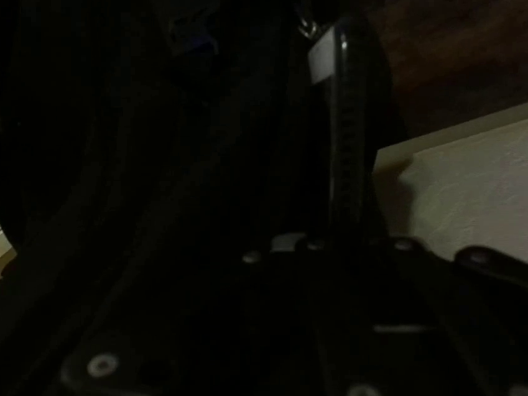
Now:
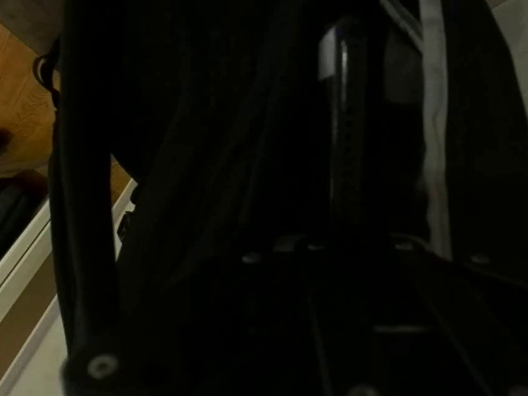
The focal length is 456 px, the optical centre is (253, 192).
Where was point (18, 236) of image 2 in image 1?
out of view
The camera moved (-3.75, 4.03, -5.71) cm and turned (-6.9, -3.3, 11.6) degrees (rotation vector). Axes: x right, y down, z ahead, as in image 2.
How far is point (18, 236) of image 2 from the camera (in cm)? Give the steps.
In image 1: out of view, so can't triangulate
Depth ≈ 190.1 cm
